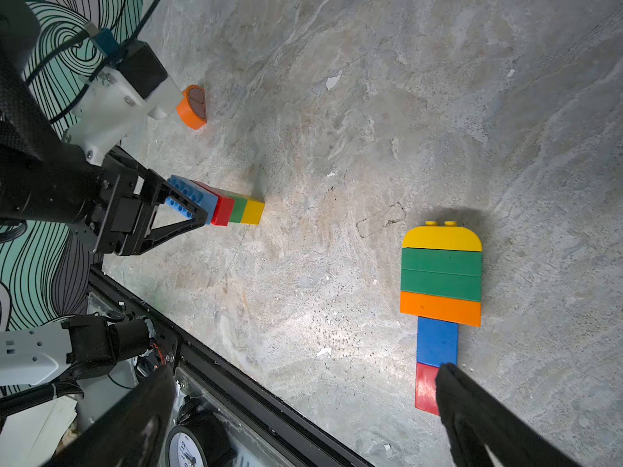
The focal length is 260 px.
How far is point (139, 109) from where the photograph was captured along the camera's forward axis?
20.1 cm

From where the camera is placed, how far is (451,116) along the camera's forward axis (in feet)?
0.882

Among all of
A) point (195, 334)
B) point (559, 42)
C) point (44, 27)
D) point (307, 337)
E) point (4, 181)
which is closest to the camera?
point (4, 181)

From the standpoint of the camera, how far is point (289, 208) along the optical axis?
1.181ft

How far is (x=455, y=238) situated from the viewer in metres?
0.234

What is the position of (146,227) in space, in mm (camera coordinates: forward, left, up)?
(209, 135, 5)

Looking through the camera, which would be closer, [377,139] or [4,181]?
[4,181]

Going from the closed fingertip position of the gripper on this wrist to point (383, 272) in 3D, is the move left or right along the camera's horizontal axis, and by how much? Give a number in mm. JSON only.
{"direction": "right", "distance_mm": 83}

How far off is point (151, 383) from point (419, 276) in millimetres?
222

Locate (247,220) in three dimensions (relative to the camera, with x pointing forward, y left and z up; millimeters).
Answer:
(365, 91, 18)

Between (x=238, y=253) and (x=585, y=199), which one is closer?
(x=585, y=199)

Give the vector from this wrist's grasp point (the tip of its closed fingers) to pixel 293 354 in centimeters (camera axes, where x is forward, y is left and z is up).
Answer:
(25.1, 2.0, -9.9)

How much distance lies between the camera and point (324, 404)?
1.054 feet

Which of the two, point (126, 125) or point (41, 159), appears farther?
point (126, 125)

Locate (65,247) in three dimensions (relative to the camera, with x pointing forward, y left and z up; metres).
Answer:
(0.612, 0.598, -0.031)

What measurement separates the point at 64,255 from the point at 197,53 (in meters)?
0.549

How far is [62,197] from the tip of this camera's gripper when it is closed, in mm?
200

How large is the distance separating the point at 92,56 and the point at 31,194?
2.110 ft

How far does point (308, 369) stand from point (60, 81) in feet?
2.467

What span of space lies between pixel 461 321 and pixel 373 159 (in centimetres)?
17.7

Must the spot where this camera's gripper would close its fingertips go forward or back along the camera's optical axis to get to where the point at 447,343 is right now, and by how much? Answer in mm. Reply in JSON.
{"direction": "forward", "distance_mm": 138}

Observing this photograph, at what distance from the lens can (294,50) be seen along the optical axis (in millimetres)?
370

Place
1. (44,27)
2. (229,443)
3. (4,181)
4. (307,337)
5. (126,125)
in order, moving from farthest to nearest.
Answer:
1. (44,27)
2. (229,443)
3. (307,337)
4. (126,125)
5. (4,181)

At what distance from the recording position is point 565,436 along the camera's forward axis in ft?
0.720

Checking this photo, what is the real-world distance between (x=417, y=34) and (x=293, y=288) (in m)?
0.309

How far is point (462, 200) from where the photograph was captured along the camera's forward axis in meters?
0.261

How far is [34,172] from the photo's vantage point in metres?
0.158
